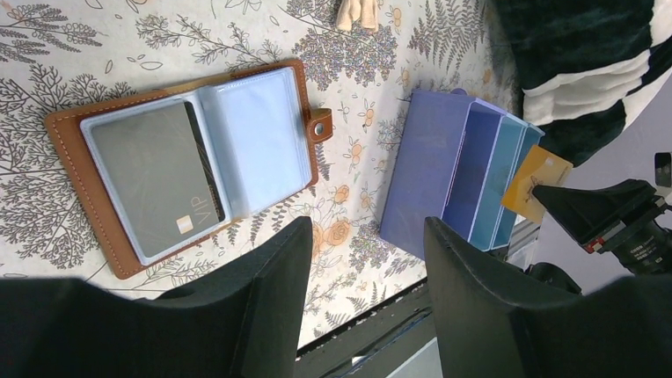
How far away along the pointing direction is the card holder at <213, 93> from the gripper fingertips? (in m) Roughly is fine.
Roughly 0.10 meters.
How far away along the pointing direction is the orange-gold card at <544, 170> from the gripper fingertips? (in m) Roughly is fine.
Roughly 0.22 meters.
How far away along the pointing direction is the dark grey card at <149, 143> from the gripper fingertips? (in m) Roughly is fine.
Roughly 0.07 meters.
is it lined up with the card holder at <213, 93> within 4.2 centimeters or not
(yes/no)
no
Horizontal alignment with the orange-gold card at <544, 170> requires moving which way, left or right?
I'm going with right.
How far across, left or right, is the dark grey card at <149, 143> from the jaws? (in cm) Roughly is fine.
Best guess: 13 centimeters left.
